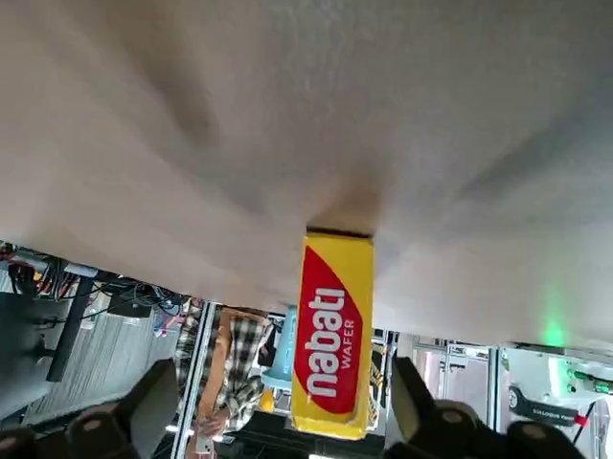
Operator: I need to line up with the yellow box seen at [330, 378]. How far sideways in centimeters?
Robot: right: 1.9 cm
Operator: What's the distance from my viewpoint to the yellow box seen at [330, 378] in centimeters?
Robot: 16.4 cm
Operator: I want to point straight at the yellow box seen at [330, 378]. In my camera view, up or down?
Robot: down
